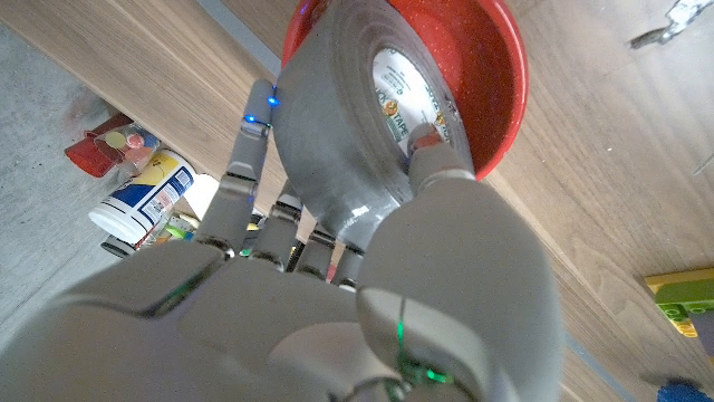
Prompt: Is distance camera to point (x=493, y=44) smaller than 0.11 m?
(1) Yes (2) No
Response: (2)

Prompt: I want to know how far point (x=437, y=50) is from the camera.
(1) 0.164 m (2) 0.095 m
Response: (1)

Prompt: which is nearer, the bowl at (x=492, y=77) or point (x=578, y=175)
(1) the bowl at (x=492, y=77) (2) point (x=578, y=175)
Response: (1)

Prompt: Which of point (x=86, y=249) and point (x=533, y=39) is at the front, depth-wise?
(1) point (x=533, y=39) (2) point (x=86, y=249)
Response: (1)

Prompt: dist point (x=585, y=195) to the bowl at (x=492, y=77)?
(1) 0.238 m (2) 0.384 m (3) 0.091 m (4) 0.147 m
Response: (4)

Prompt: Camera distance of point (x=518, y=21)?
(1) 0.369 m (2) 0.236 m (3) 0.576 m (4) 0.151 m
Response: (4)

